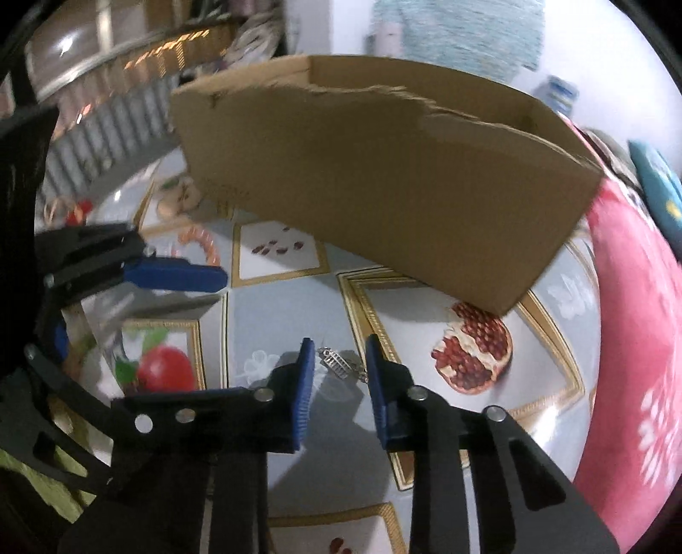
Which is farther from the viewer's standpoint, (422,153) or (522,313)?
(522,313)

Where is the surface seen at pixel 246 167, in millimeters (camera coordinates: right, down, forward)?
(-67, -83, 170)

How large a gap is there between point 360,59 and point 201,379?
36.6 centimetres

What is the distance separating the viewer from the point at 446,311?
0.154 meters

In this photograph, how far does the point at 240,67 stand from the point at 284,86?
0.170 metres

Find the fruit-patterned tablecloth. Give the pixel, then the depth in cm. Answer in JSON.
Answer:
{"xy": [273, 324], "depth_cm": 15.0}

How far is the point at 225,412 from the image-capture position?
66mm

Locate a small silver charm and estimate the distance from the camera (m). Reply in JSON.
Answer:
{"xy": [339, 365], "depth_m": 0.135}

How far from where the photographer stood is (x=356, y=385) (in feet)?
0.422

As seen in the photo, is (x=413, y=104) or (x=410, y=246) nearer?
(x=413, y=104)

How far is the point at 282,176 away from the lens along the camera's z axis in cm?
15.9

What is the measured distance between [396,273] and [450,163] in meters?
0.088

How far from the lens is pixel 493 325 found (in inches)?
5.74

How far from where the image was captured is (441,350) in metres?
0.139

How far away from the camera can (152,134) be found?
5.617ft

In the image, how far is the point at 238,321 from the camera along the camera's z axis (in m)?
0.151

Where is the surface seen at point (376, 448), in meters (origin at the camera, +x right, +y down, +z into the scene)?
(0.019, 0.082, 0.108)

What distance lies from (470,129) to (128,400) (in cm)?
16.1

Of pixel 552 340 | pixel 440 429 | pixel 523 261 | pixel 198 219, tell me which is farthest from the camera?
pixel 198 219
